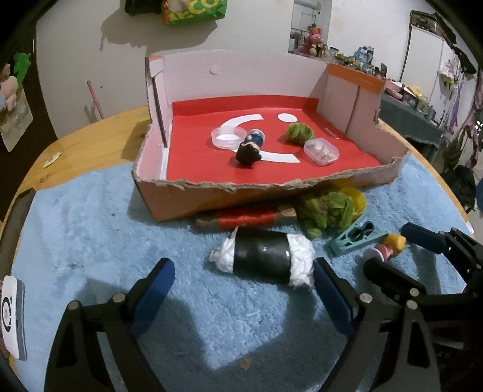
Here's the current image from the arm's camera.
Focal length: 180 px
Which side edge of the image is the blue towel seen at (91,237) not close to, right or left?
right
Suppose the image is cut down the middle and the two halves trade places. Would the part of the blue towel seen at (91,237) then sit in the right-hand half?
yes
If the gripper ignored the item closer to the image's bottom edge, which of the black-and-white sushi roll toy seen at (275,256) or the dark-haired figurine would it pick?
the dark-haired figurine
